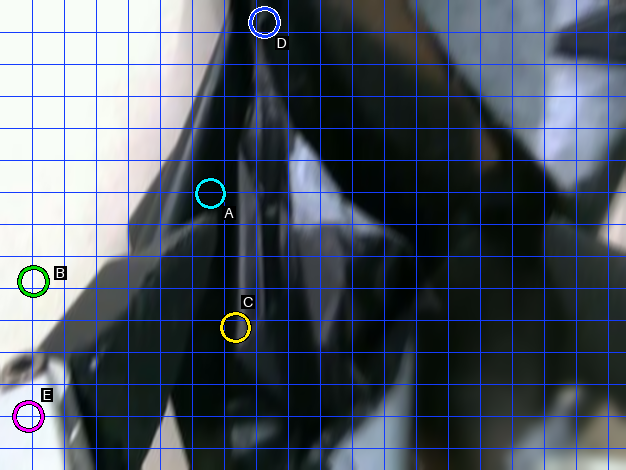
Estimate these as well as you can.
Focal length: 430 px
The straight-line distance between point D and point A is 4 in.
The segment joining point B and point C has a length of 5 in.
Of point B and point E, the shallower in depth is point E.
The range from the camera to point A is 11 in.
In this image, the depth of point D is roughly 12 in.
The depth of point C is 11 in.
